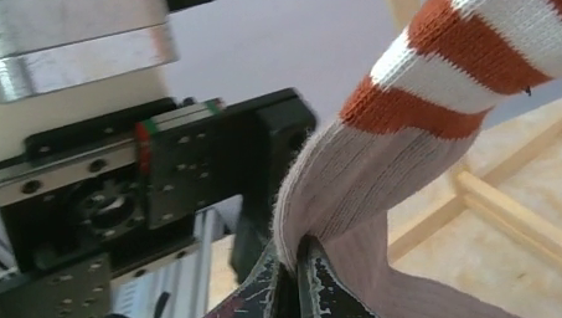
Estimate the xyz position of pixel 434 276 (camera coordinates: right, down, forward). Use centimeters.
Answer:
(14.5, 11.0, 49.3)

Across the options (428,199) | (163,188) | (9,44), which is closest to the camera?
(9,44)

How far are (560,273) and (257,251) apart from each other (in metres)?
0.330

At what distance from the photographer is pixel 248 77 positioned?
25.11 inches

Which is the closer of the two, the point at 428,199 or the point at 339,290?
the point at 339,290

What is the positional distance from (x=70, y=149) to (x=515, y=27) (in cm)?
13.3

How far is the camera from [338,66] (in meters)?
0.633

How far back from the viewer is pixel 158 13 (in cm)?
13.0

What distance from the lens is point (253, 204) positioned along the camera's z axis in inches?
8.39

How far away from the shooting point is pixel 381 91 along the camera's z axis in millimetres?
116

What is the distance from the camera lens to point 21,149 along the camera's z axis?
0.167 m

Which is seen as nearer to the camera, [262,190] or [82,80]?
[82,80]

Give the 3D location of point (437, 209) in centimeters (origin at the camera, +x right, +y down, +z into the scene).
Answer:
(15.7, 5.0, 52.8)

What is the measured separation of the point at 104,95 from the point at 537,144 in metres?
0.505

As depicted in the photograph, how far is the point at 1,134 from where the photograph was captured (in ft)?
0.522

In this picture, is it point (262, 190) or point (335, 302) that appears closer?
point (335, 302)

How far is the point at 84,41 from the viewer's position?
0.124 m

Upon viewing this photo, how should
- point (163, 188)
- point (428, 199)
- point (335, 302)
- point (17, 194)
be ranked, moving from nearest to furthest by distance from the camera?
point (335, 302) < point (17, 194) < point (163, 188) < point (428, 199)

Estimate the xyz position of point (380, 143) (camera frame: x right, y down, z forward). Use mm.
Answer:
(24, -4, 127)

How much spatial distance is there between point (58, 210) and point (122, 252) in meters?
0.043

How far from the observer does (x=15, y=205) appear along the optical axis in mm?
173

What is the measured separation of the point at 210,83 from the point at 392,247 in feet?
0.938

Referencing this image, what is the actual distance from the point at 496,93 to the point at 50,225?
15.0cm
